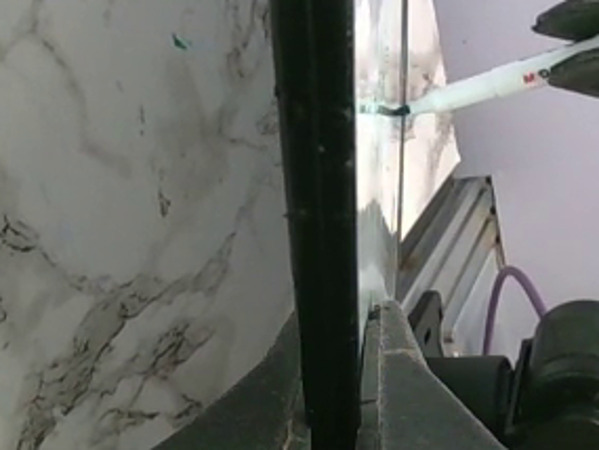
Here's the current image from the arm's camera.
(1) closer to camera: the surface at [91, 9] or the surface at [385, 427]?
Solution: surface at [385, 427]
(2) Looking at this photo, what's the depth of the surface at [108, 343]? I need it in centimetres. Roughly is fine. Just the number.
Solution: 26
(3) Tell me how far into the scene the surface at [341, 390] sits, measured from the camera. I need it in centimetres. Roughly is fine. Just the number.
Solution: 9
